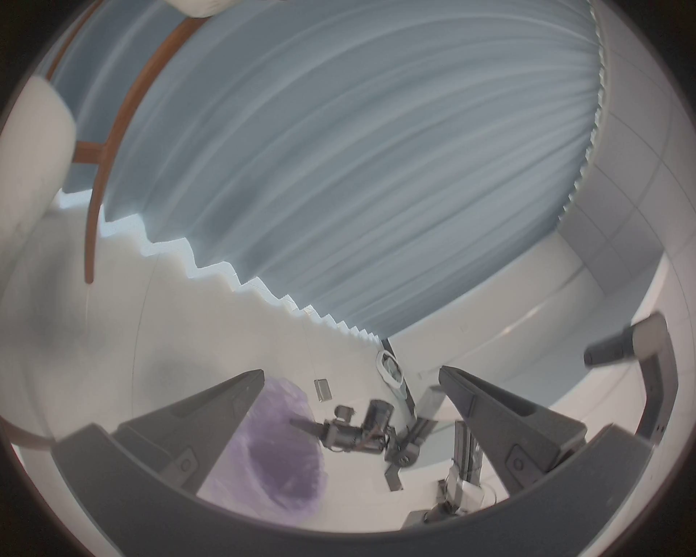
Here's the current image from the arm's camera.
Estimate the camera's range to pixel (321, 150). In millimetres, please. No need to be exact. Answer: 452
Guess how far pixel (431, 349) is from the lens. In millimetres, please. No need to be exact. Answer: 2042
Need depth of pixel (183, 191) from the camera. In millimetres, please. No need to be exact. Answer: 379
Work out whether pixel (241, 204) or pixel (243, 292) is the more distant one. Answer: pixel (243, 292)
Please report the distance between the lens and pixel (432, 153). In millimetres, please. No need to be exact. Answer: 553
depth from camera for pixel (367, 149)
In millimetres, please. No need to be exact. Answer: 548
